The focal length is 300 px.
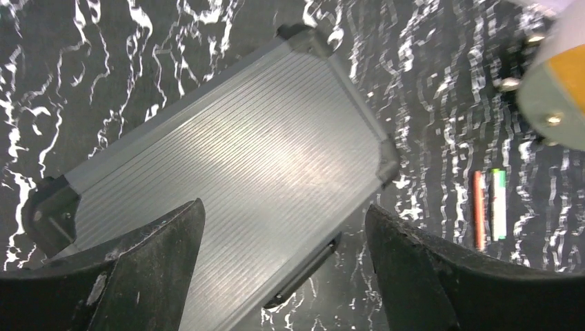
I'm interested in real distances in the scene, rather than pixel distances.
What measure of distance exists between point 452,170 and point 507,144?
14.9 centimetres

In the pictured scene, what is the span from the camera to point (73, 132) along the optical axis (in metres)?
0.322

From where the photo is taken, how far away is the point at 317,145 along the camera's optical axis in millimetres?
316

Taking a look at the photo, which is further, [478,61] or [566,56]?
[478,61]

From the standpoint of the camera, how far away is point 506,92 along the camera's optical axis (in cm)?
56.0

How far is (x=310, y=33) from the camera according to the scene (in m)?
0.311

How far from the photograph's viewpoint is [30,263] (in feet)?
1.006

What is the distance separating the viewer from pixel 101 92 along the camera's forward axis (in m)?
0.333

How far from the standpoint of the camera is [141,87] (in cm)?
34.7

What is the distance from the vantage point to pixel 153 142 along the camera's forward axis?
261mm

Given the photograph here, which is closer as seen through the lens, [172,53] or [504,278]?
[504,278]

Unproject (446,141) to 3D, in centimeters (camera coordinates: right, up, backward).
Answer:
(27.2, 4.7, -50.5)

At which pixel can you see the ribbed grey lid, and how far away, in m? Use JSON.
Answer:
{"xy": [234, 172], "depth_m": 0.284}

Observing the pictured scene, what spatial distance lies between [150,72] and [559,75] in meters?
0.590

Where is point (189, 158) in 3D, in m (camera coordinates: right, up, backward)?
(-0.089, 0.009, -0.271)

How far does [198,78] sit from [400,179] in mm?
332

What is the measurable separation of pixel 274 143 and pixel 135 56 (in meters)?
0.201

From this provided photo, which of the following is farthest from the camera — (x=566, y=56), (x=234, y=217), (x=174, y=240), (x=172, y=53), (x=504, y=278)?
(x=566, y=56)
